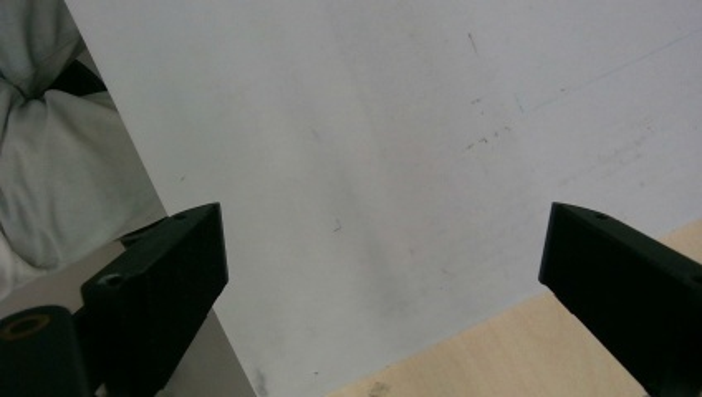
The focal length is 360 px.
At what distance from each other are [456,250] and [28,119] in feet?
1.386

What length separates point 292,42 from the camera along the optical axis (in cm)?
23.8

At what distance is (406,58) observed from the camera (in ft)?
0.792

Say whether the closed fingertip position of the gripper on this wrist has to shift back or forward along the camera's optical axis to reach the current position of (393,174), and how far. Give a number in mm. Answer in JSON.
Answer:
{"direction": "forward", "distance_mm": 132}

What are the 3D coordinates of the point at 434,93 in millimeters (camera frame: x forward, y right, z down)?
(243, 58, -72)

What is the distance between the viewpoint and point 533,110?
0.810 feet

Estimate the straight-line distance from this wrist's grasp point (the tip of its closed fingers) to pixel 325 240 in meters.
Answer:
0.135

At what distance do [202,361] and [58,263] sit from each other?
650 millimetres

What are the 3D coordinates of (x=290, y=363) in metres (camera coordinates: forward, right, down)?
(0.245, -0.040, 0.112)

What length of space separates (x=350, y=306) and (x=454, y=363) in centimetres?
9.3

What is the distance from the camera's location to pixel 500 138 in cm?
24.7

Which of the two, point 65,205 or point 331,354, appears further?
point 65,205

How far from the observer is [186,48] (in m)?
0.235

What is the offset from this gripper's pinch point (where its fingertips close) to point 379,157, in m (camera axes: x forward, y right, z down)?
(0.131, 0.012, -0.036)

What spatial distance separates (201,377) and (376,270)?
0.900 metres

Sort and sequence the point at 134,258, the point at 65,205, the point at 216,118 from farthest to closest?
the point at 65,205, the point at 216,118, the point at 134,258

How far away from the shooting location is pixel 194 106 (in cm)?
23.6

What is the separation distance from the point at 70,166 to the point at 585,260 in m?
0.420

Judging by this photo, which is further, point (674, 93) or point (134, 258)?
point (674, 93)

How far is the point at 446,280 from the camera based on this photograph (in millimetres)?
249

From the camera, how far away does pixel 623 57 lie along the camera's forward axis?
24.8cm

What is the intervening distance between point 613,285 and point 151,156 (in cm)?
25.0

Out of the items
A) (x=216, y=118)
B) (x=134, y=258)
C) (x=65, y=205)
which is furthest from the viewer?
(x=65, y=205)

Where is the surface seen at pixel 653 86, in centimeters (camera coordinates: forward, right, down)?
(25.0, 21.3, -7.9)

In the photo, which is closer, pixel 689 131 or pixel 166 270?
pixel 166 270

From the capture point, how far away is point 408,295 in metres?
0.248

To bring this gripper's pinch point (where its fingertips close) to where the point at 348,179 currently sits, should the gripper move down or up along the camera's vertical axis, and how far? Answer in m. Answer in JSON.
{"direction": "up", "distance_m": 0.022}
